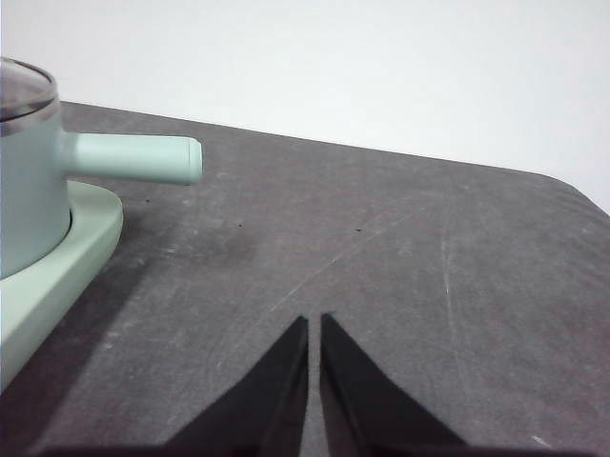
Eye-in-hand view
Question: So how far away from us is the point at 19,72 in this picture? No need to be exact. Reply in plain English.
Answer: It's about 0.27 m away.

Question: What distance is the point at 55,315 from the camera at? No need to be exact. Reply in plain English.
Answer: 0.25 m or so.

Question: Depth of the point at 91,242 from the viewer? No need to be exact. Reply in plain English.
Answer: Approximately 0.28 m.

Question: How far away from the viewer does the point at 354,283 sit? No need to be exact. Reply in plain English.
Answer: About 0.38 m.

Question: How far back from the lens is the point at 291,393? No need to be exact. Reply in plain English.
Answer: 0.09 m from the camera.

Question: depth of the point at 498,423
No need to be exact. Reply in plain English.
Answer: 0.27 m, roughly.

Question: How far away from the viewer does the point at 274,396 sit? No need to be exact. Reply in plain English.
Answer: It's 0.08 m away.

